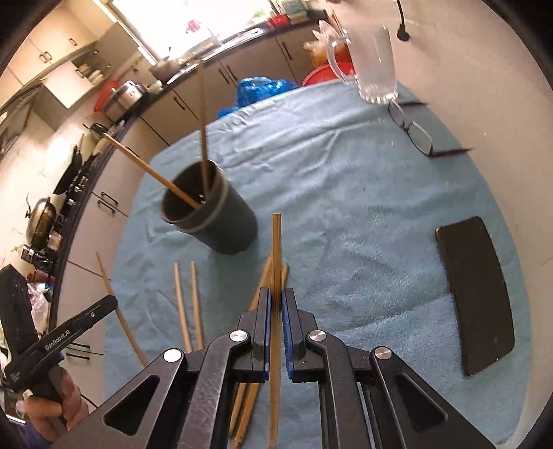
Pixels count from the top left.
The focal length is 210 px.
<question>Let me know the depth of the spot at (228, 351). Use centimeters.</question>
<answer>6.5</answer>
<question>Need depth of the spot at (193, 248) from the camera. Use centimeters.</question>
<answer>30.7</answer>
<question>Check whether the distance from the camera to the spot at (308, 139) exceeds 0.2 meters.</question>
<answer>Yes</answer>
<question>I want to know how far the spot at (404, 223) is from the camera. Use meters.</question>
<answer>0.202</answer>
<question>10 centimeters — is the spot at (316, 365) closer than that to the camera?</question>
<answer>Yes</answer>
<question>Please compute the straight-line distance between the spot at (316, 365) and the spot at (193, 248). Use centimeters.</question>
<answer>28.1</answer>
